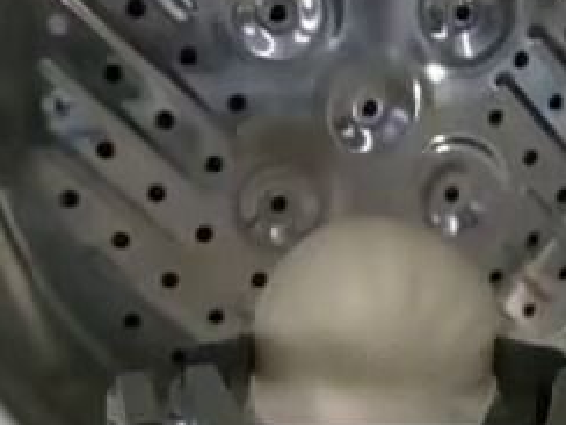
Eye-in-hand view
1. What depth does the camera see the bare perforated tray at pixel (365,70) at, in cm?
About 28 centimetres from the camera.
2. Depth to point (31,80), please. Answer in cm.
27 centimetres or so.
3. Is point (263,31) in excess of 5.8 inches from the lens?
Yes.
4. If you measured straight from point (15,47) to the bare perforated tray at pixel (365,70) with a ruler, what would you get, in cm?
About 12 centimetres apart.
